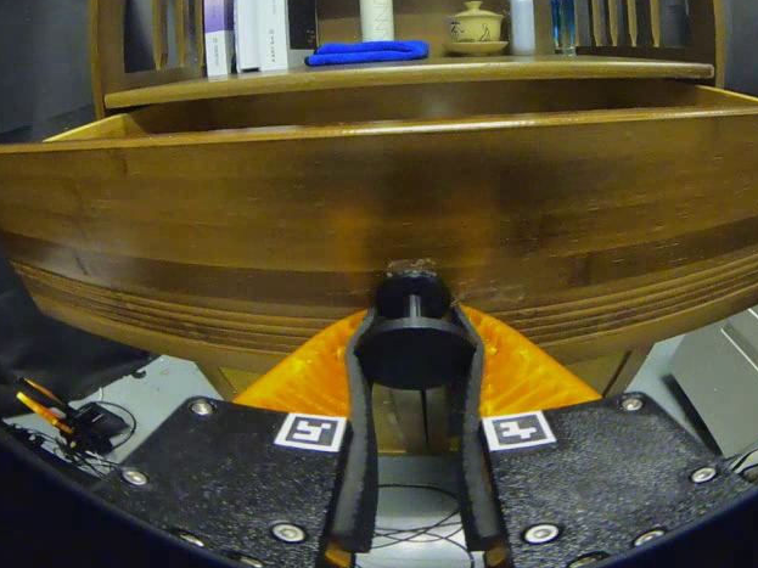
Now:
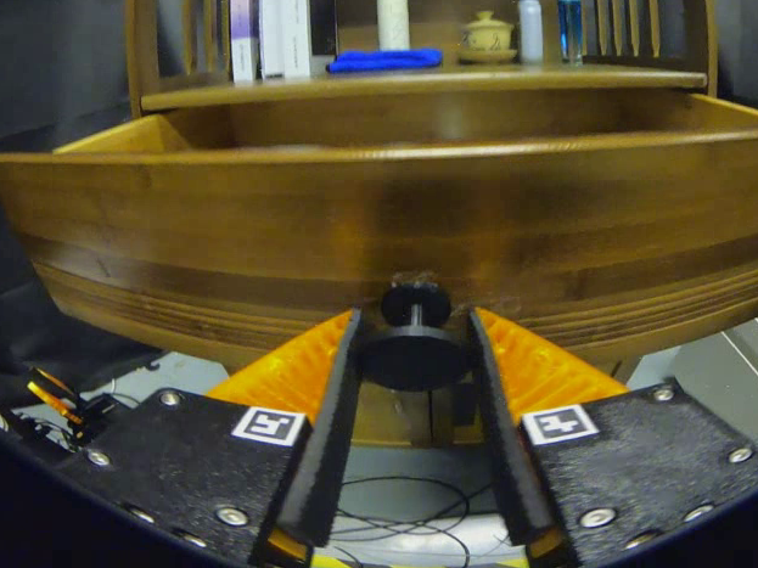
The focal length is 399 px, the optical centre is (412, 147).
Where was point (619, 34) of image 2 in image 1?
[615, 25]
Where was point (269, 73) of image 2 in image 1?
[245, 67]
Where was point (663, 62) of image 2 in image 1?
[664, 52]
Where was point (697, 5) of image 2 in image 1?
out of view
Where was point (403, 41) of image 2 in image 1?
[387, 33]
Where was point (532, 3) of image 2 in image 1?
out of view
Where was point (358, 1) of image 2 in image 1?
out of view
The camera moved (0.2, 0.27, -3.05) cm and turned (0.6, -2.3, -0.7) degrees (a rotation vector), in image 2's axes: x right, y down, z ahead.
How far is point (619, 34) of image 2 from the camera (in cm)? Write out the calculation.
Same point in image 1: (615, 25)
Lens distortion: too large to triangulate
Depth by eye ≈ 46.4 cm
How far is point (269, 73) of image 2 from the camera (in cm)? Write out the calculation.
Same point in image 1: (245, 67)
Lens distortion: too large to triangulate
Depth by eye ≈ 48.7 cm
